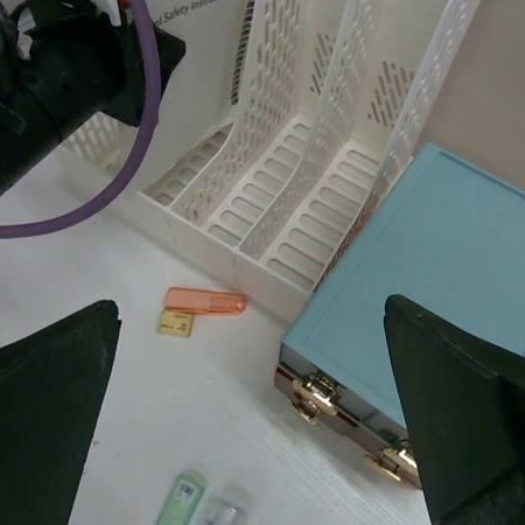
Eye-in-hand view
What lateral offset do the fingertips have to make up to be aligned with the teal-topped box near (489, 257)? Roughly is fine.

18 centimetres right.

At what distance from the camera does the teal-topped box appear? Roughly is fine.

36 centimetres.

